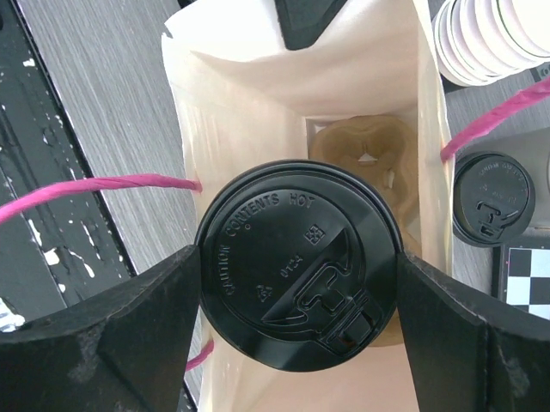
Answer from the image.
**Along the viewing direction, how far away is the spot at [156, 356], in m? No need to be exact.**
About 0.10 m.

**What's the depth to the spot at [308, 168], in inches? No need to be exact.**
The depth is 6 in.

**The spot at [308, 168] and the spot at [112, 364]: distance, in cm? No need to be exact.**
9 cm or so.

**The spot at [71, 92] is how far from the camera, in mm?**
365 mm.

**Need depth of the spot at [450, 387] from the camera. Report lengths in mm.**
I'd estimate 87 mm.

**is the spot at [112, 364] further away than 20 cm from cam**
no

